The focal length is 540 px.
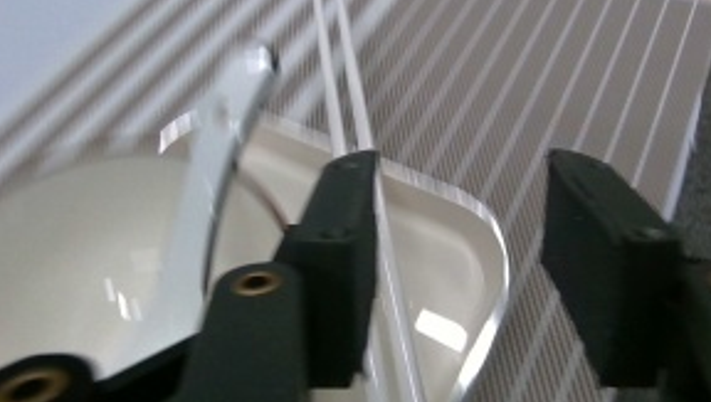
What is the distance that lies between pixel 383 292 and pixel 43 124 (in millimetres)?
192

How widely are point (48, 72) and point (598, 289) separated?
11.92 inches

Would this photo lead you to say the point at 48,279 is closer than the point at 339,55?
Yes

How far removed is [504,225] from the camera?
0.655 feet

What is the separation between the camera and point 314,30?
0.27 m

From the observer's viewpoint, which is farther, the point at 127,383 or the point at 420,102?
the point at 420,102

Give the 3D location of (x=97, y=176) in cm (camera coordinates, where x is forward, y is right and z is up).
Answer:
(16.3, -7.3, 0.7)

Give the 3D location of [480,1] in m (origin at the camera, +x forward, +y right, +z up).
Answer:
(0.262, 0.064, 0.102)

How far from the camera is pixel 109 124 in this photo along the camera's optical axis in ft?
0.87

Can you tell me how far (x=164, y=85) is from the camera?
10.72 inches

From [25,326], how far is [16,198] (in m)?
0.04

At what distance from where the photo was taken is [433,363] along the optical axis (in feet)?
0.58

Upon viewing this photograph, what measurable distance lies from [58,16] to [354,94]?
0.19 m

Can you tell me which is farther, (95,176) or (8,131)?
(8,131)

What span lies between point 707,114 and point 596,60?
3.088 feet

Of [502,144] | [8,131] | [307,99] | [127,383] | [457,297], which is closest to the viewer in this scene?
[127,383]

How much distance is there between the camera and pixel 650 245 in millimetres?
68

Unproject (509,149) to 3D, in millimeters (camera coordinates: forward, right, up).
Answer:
(215, 64, 21)

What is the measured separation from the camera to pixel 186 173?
0.15m

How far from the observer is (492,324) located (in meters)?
0.18

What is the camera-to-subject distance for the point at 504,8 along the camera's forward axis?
256 millimetres

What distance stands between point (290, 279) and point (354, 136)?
6.52 inches

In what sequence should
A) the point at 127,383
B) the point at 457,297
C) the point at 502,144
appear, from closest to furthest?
the point at 127,383 → the point at 457,297 → the point at 502,144
